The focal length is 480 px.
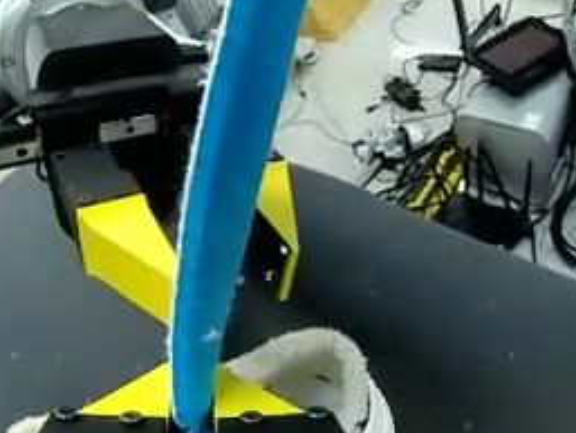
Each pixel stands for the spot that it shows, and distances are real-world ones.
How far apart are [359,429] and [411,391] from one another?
0.054 metres

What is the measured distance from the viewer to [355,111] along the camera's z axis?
168.6 cm

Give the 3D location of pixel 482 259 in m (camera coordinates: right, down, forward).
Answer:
(0.106, 0.023, 0.239)

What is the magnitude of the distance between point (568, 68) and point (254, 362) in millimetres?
1087

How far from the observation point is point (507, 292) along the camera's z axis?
221mm

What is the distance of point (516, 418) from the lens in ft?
0.582

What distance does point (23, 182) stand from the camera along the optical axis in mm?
500

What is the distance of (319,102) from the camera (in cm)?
180.9

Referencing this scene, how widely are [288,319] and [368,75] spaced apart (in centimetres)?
170.4

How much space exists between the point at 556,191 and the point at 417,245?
0.914 meters

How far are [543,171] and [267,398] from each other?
98.6 centimetres

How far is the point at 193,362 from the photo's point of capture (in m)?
0.078

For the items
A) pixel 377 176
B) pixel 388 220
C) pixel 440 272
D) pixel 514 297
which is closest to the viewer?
pixel 514 297

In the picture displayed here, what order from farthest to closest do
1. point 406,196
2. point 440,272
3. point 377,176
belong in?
point 377,176, point 406,196, point 440,272

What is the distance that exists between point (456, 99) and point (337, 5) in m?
0.877

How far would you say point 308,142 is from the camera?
5.446 ft

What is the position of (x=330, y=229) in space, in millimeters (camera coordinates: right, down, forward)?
(26, 8, 291)

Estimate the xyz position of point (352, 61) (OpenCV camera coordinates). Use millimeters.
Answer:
(292, -647, 1927)

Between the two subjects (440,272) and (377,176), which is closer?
(440,272)

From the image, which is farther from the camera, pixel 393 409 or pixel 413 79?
pixel 413 79

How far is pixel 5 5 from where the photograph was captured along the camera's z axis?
0.706 ft

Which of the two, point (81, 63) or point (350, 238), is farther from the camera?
point (350, 238)

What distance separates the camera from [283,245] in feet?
0.453
